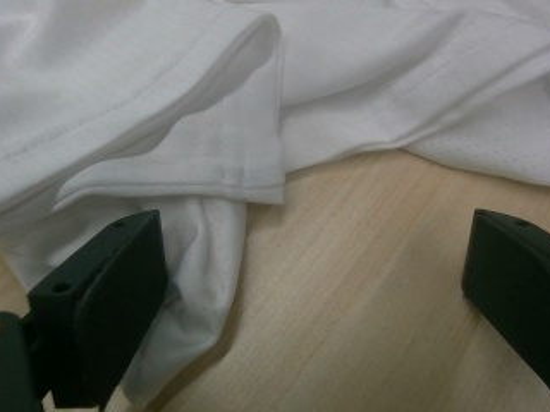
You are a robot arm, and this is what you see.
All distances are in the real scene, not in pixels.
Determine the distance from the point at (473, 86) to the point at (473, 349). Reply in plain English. Somewhere around 7.9 cm.
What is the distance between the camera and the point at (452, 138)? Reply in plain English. Maybe 12.4 cm.
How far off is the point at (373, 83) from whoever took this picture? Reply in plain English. I'd say 12.9 cm.
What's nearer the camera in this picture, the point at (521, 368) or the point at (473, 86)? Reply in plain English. The point at (521, 368) is closest.
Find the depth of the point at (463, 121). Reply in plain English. That's 12.3 cm.
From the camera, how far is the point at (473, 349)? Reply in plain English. Around 9.6 cm.
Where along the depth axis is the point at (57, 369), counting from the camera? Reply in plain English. Roughly 6.0 cm.
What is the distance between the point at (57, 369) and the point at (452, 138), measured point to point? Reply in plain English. Approximately 12.4 cm.
